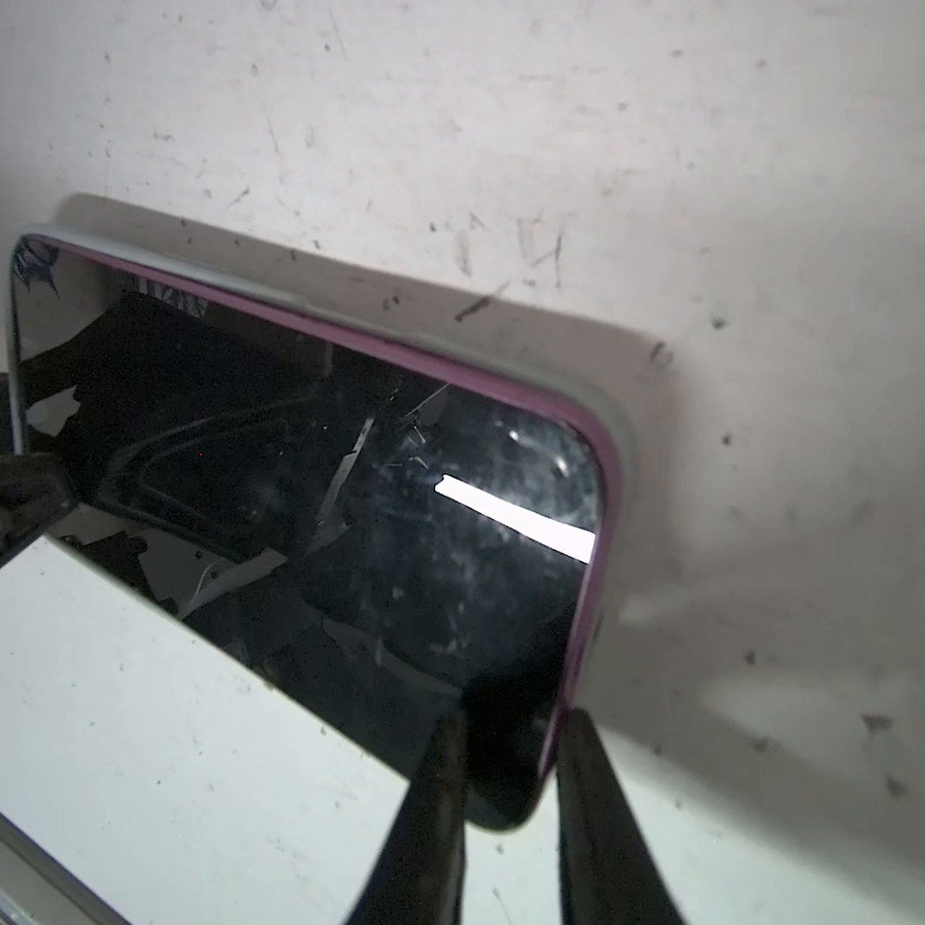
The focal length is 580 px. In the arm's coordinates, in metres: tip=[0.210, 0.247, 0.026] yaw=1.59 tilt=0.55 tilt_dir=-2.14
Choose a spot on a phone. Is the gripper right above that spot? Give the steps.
Phone: at (353, 492)
Where the gripper would land: (506, 737)
Error right in the picture ≈ -0.027 m
Error up in the picture ≈ 0.036 m
Picture right, in the arm's axes = (cos(yaw), sin(yaw)) = (cos(1.59), sin(1.59)) = (-0.019, 1.000)
Picture up, in the arm's axes = (-sin(yaw), cos(yaw)) = (-1.000, -0.019)
Move = error right * picture right + error up * picture up = -0.027 * (-0.019, 1.000) + 0.036 * (-1.000, -0.019) = (-0.035, -0.028) m
Target = tip + move = (0.210, 0.247) + (-0.035, -0.028) = (0.175, 0.219) m
Length of the move = sqrt((-0.035)^2 + (-0.028)^2) = 0.045 m
Lined up (within 0.02 m)? 0.045 >= 0.02, so no
